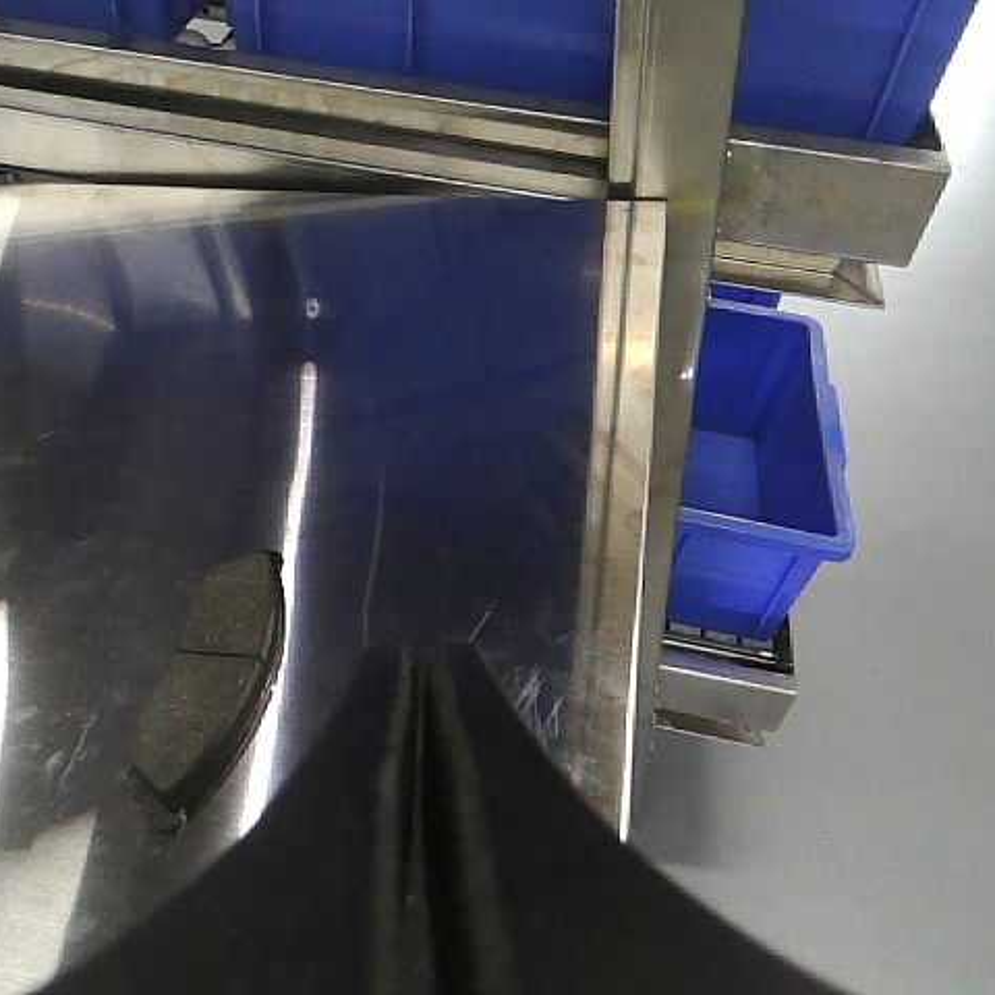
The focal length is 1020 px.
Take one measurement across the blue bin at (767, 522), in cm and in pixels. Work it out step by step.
True size ~ 36.9 cm
Endpoints: (753, 637), (793, 316)
Apparent size = sqrt((793 - 753)**2 + (637 - 316)**2) = 323 px
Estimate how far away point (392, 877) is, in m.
0.073
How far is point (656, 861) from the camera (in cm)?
110.4
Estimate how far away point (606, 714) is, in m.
0.354
